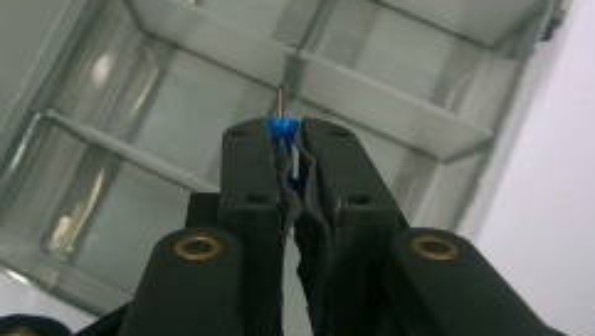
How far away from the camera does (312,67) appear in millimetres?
170

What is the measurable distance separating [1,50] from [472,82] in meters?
0.178

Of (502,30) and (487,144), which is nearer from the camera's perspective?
(487,144)

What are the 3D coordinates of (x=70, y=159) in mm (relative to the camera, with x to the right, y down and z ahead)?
(-86, -3, 194)

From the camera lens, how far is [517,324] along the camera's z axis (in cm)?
6.3

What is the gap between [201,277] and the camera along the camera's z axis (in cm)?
6.7

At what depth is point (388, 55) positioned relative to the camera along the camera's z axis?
21.0 cm

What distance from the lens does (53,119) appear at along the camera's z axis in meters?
0.160

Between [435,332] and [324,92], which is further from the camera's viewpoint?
[324,92]

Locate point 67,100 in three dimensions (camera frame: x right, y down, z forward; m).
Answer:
(-0.087, -0.026, 0.196)

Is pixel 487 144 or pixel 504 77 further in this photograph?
pixel 504 77

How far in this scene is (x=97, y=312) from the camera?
0.512 ft

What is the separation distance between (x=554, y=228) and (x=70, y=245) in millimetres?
179

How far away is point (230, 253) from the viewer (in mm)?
72

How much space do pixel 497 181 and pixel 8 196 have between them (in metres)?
0.171

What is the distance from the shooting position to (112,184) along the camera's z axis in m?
0.195

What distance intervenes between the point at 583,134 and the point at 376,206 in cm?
16.3
